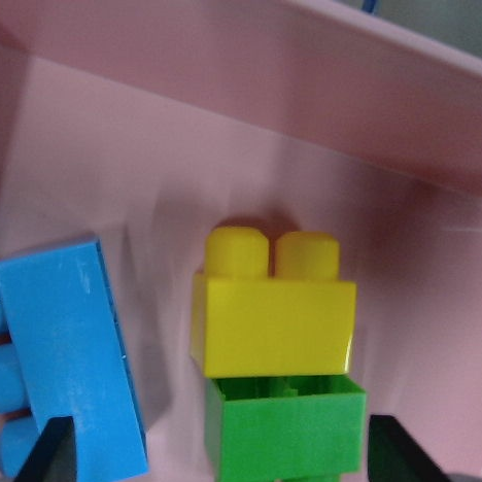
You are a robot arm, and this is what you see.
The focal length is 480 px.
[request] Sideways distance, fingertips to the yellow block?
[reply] 1.1 inches right or so.
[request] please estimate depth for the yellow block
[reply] Its depth is about 7.8 inches.
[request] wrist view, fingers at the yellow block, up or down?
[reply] Go up to aim at the yellow block.
